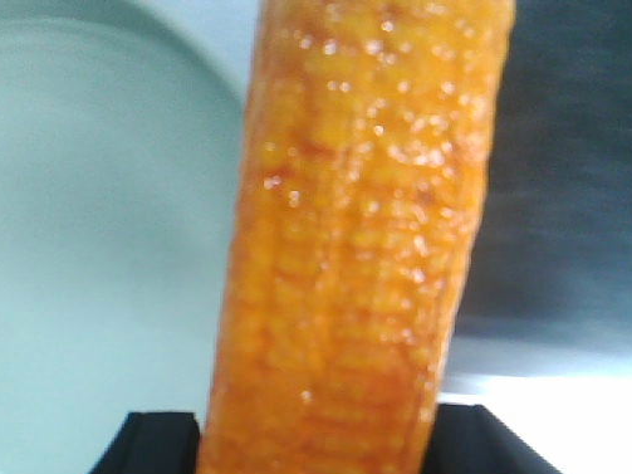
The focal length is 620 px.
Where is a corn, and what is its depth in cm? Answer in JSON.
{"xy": [368, 118], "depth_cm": 8.6}
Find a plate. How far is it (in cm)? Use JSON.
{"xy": [67, 135], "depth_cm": 21.2}
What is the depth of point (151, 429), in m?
0.106
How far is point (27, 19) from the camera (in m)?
0.200
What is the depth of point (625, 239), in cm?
15.7
